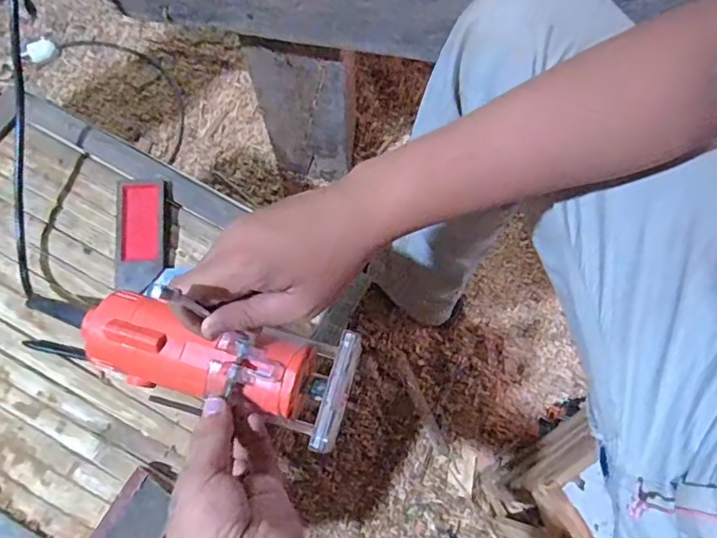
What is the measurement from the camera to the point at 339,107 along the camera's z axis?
711mm

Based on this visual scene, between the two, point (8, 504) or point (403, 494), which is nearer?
point (8, 504)

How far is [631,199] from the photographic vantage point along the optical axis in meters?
0.404

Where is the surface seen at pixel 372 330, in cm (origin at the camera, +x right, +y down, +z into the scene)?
(2.3, 9.4, 82.6)

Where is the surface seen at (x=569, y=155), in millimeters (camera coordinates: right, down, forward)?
(136, -73, 340)

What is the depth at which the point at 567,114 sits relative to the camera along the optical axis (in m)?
0.335

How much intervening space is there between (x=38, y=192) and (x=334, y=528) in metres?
0.571

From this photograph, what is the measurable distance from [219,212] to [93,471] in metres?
0.247

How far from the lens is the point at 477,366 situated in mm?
828

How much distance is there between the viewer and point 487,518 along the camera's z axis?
73.8cm

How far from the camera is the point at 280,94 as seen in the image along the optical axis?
27.41 inches

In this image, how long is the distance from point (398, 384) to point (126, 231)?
460mm

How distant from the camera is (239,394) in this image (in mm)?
403

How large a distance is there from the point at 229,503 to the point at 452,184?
0.777ft

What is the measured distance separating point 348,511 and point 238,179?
0.544m

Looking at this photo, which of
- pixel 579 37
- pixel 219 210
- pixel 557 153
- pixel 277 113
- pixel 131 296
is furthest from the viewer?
pixel 277 113

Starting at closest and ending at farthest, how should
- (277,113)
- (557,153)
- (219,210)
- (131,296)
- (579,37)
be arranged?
(557,153) → (579,37) → (131,296) → (219,210) → (277,113)

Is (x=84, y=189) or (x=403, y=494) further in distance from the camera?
(x=403, y=494)

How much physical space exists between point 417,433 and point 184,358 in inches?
18.37

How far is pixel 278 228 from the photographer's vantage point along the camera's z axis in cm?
32.9

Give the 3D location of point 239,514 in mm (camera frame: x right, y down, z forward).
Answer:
(-69, 143, 313)

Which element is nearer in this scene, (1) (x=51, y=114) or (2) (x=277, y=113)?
(1) (x=51, y=114)

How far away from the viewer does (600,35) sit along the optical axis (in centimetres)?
38.0
